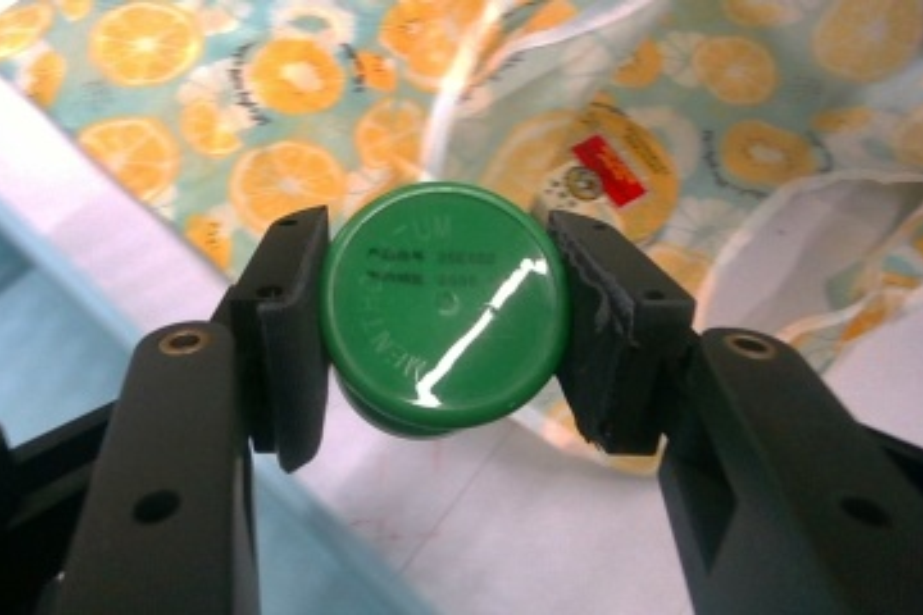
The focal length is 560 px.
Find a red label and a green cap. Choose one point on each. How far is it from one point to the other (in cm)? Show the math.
Red label: pixel (606, 172), depth ~ 25.1 cm
Green cap: pixel (444, 326), depth ~ 7.8 cm
Gap across the image ~ 10.8 cm
Depth gap = 25.1 - 7.8 = 17.3 cm
Straight-line distance = sqrt(gap across the image**2 + depth gap**2) = sqrt(10.8**2 + 17.3**2) = 20.4 cm
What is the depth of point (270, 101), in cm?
27.1
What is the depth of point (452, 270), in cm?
8.0
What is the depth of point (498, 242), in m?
0.082
